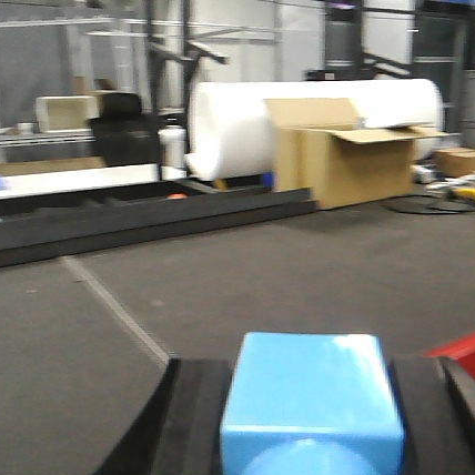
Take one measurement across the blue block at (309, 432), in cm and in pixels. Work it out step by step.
Real size ≈ 3.3 cm
Endpoints: (220, 432), (404, 432)
Size in pixels = 404 - 220 = 184 px
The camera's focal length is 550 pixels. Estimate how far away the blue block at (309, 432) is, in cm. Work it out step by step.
Depth = focal length * real size / size in pixels = 550 * 3.3 / 184 = 9.9 cm
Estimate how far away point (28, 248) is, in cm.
152.2
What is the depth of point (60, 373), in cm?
80.5
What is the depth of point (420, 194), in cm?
239.8
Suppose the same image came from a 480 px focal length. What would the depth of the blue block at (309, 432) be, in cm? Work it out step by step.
Depth = focal length * real size / size in pixels = 480 * 3.3 / 184 = 8.6 cm
